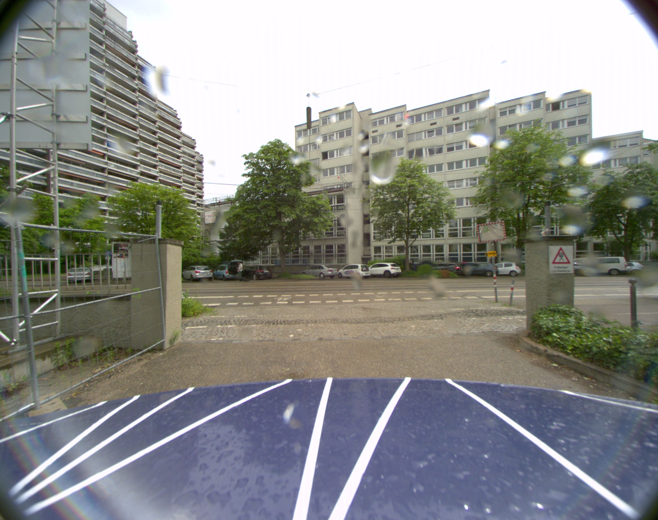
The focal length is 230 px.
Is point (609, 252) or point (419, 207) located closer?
point (419, 207)

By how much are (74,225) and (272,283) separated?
124ft

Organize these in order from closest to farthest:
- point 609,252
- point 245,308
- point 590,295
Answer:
point 245,308 < point 590,295 < point 609,252

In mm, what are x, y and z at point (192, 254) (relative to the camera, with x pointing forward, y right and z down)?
(31384, -18713, -1125)

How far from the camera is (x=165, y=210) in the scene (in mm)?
26327

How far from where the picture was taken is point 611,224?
25.4 metres

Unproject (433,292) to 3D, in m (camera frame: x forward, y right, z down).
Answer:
(12.69, 5.69, 1.66)

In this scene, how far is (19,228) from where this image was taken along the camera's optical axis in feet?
81.0

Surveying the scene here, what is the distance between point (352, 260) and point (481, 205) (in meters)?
17.6

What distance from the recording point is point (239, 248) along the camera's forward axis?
27086 mm

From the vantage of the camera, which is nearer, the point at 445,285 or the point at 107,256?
the point at 445,285

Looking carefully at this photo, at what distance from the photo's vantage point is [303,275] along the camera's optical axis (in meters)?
23.1

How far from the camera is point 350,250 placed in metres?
32.2

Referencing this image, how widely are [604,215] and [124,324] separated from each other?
135 ft

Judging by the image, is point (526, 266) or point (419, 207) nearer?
point (526, 266)

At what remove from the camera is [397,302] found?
402 inches

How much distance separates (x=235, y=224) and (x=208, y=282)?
25.4 ft

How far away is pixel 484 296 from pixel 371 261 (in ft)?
89.5

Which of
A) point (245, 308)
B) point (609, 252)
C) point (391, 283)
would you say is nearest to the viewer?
point (245, 308)

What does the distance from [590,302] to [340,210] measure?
2686cm

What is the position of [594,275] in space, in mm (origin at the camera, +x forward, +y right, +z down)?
(25255, 28909, 1453)

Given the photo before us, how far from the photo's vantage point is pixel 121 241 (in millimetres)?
22794

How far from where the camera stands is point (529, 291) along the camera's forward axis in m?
4.64
